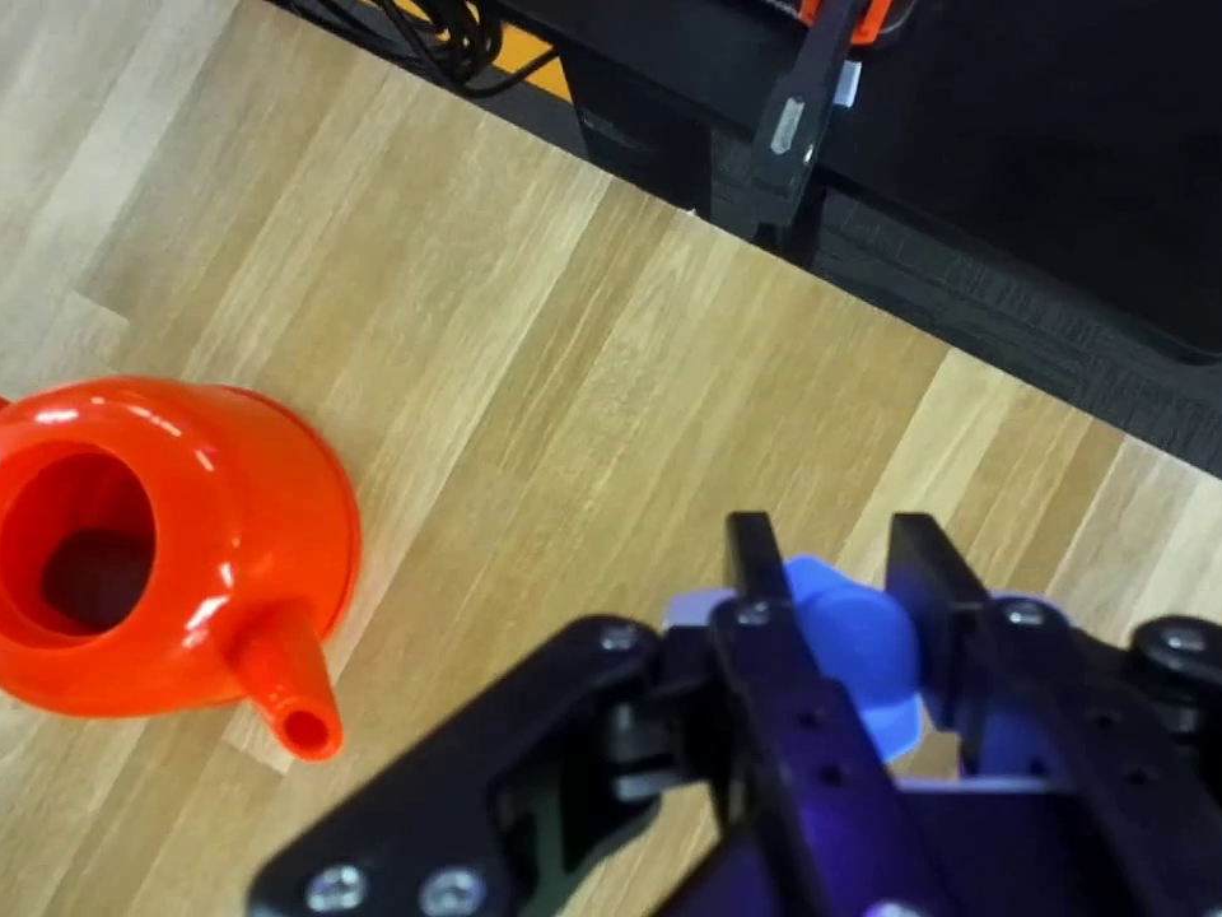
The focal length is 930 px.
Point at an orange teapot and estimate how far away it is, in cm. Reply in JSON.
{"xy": [214, 479], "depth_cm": 26.7}
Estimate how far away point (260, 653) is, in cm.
25.9
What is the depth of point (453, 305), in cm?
34.8
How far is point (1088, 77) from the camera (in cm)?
33.1
